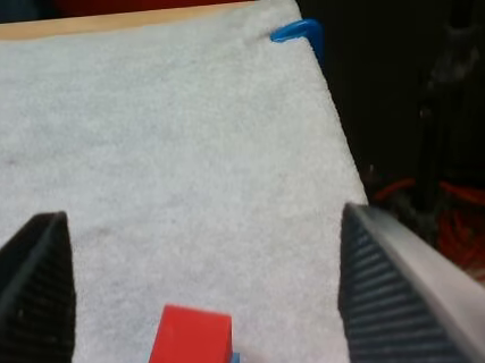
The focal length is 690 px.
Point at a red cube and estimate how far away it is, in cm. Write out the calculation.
Pixel: (190, 340)
Opposite edges: (156, 337), (231, 337)
Size in pixels = 231 - 156 = 75 px
Actual size ≈ 4.2 cm
Depth = focal length · actual size / size in pixels = 690 · 4.2 / 75 = 38.6 cm
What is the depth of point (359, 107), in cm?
125.4
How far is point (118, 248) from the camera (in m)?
0.535
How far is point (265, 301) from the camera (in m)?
0.491
